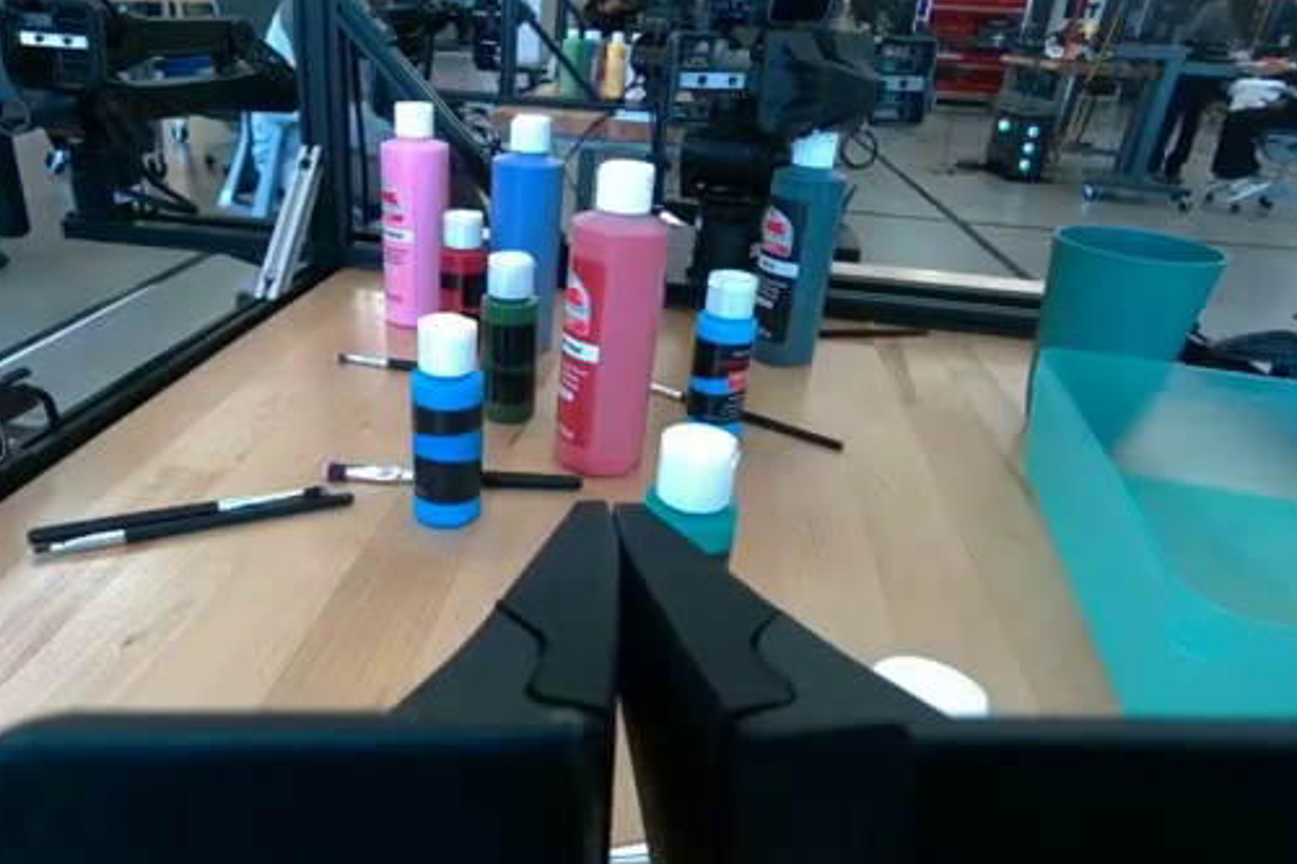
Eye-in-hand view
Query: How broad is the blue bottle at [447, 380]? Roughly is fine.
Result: 31 mm
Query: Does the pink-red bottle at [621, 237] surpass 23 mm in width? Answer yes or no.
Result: Yes
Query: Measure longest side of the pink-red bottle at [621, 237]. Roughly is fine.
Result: Estimated 161 mm.
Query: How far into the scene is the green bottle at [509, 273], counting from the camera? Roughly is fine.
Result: Its depth is about 483 mm.
